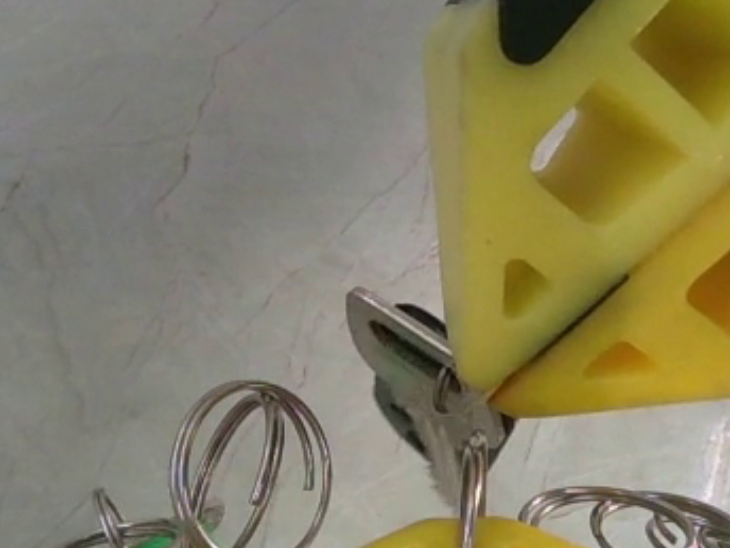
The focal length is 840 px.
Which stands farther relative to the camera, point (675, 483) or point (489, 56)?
point (675, 483)

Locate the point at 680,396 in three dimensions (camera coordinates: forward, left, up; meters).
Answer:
(0.077, -0.030, -0.012)

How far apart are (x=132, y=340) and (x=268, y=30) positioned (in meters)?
0.131

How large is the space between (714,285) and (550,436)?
182 millimetres

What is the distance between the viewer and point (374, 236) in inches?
11.11

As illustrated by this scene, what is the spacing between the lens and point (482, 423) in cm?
10.0

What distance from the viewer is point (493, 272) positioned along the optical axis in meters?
0.073

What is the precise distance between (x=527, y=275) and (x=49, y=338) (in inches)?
8.50

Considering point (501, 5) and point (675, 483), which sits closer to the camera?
point (501, 5)

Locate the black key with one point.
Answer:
(395,408)

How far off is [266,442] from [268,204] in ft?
0.268

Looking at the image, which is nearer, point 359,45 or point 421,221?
point 421,221

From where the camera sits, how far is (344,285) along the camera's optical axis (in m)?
0.274

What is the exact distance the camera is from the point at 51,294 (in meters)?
0.267

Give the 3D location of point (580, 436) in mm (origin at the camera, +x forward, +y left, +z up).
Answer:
(254, -67, -50)

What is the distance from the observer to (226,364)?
0.260m

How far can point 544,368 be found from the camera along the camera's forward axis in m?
0.078

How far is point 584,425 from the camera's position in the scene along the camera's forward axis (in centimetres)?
25.6
